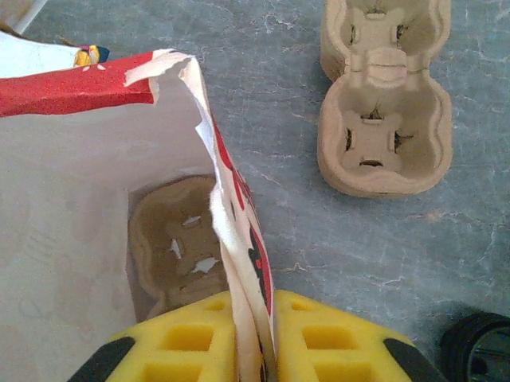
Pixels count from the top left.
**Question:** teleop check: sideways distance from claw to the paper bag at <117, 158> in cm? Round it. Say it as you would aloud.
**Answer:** Left by nine centimetres.

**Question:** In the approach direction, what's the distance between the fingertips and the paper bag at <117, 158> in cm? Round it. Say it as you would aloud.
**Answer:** Thirteen centimetres.

